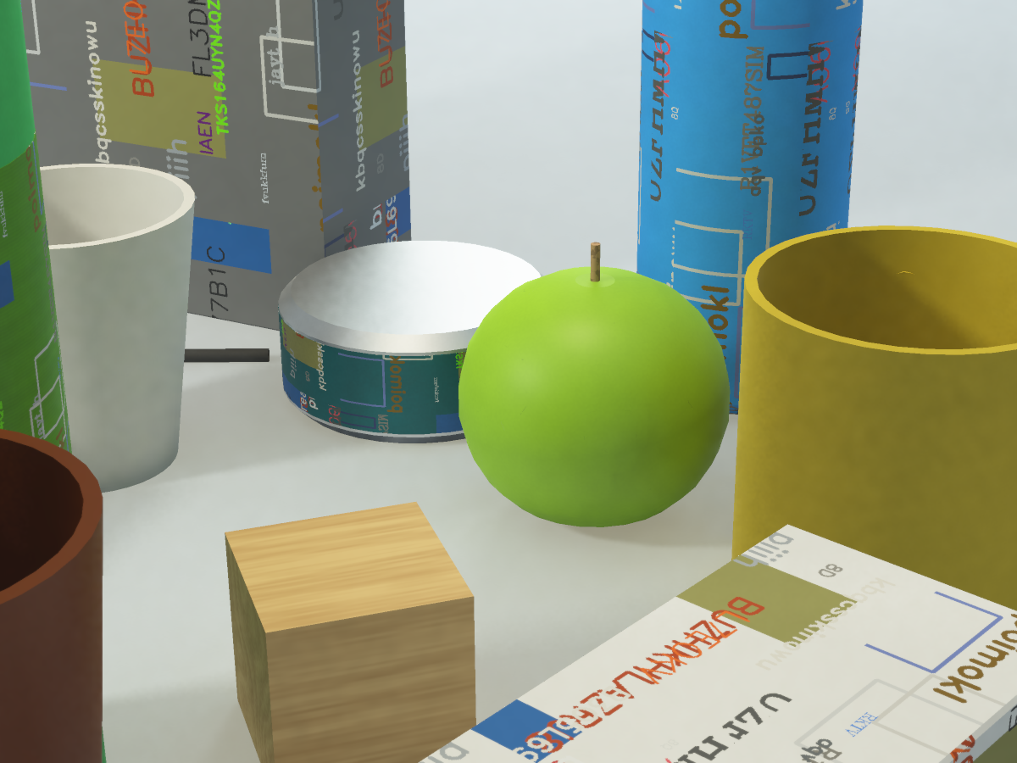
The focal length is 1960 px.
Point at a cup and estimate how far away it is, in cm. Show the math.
Position in the image: (120, 312)
Opposite edges: (115, 164), (150, 478)
Apparent size = sqrt((150 - 115)**2 + (478 - 164)**2) = 316 px
Actual size ~ 9.2 cm
Distance from the camera = focal length * actual size / apparent size = 1960 * 9.2 / 316 = 57.1 cm
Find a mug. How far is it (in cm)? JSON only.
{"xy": [882, 411], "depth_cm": 44.1}
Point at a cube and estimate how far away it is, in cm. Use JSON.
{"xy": [351, 637], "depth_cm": 40.7}
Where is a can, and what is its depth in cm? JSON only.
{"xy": [390, 335], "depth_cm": 56.4}
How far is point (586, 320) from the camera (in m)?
0.50
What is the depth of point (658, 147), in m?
0.57
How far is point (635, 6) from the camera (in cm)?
105.8
